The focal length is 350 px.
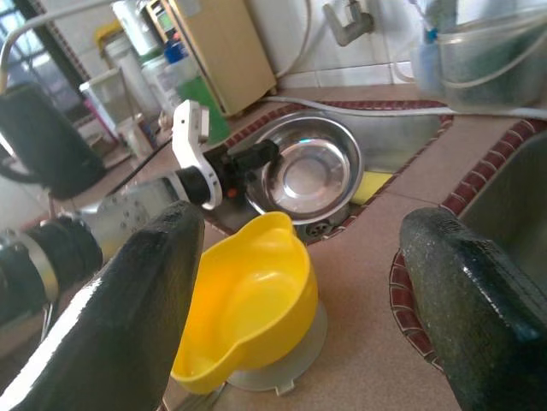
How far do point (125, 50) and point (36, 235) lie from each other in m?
0.957

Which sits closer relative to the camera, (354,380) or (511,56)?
(354,380)

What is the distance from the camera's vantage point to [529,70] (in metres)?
0.361

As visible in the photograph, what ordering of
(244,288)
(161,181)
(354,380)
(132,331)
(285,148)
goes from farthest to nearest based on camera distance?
(285,148) > (161,181) > (244,288) > (354,380) > (132,331)

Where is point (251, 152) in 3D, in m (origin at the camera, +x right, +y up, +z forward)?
(-0.027, 0.060, 0.433)

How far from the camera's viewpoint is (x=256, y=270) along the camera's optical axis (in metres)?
0.300

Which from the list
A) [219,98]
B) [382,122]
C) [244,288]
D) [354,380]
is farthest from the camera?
[219,98]

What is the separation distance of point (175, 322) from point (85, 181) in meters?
0.897

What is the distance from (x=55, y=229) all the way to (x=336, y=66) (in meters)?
0.587

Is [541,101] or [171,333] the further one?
[541,101]

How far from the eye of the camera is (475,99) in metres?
0.398

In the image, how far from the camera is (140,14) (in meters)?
0.812

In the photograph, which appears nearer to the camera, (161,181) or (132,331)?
(132,331)

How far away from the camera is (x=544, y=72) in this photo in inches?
14.54

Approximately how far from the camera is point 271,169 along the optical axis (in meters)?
0.464

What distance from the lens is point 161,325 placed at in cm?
6.9

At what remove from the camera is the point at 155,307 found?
0.064 meters

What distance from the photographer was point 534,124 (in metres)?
0.369

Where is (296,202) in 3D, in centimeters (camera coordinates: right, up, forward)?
(2.9, -0.2, 44.0)

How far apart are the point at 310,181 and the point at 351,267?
0.167 metres

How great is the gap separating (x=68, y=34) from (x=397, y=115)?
1102mm

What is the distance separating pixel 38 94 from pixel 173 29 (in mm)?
346

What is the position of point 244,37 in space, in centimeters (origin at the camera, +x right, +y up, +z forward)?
(-6.2, 35.9, 75.5)
